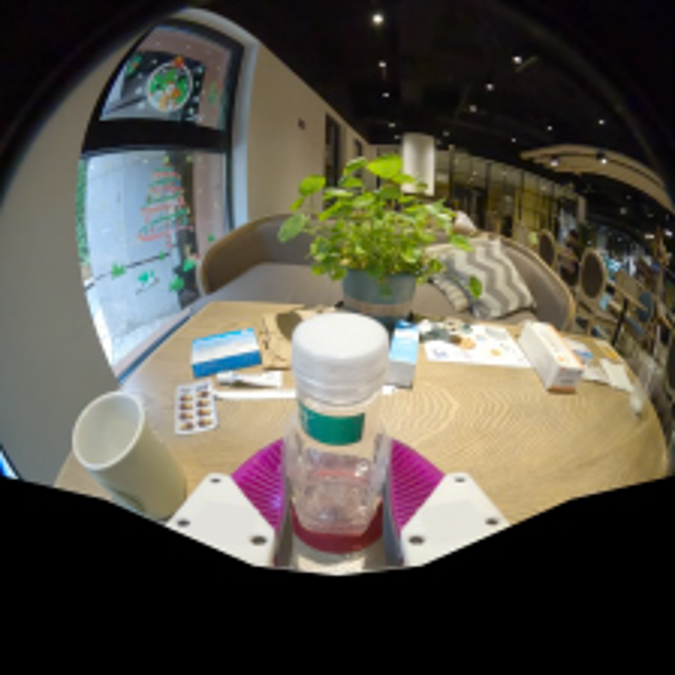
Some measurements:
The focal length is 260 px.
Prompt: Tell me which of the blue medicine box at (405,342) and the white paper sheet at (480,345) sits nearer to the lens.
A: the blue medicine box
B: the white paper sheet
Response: A

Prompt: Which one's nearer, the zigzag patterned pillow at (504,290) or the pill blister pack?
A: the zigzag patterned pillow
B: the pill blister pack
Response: B

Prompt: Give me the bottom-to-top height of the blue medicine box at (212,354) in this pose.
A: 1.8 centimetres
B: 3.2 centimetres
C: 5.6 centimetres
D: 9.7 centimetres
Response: B

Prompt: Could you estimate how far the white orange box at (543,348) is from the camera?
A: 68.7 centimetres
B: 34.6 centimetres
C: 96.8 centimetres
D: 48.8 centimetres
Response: B

